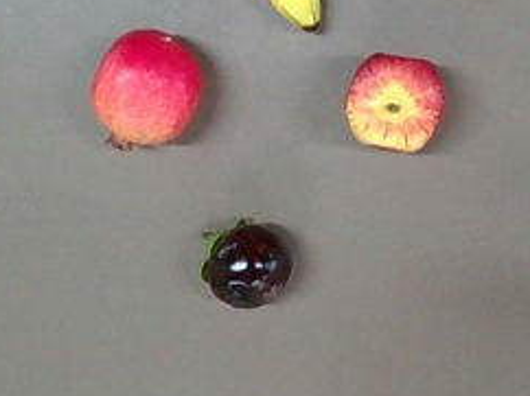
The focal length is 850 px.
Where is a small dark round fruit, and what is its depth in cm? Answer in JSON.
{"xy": [246, 268], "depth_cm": 59.6}
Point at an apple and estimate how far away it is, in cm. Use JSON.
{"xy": [397, 97], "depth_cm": 55.5}
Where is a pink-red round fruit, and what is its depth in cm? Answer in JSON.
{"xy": [150, 82], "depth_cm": 56.6}
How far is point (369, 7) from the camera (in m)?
0.613
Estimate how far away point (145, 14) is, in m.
0.628
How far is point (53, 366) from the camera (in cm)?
67.1
